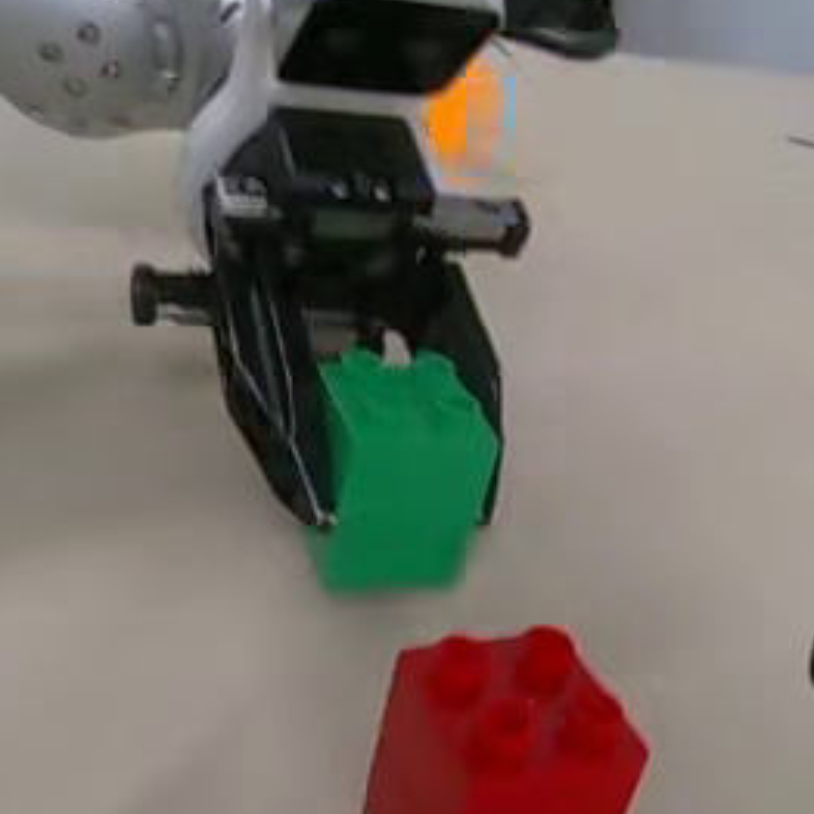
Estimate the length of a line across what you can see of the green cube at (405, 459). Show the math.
Real size ≈ 5.0 cm
Edge pixels: (396, 590), (413, 360)
Apparent size = √((413 − 396)² + (590 − 360)²) = 231 px
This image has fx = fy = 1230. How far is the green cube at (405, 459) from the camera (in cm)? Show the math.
Distance from the camera = focal length × real size ÷ apparent size = 1230 × 5.0 ÷ 231 = 26.6 cm
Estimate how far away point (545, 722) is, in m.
0.193
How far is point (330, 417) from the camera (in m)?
0.262
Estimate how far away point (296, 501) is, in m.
0.265
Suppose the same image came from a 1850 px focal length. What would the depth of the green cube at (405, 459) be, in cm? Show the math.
Distance from the camera = focal length × real size ÷ apparent size = 1850 × 5.0 ÷ 231 = 40.0 cm
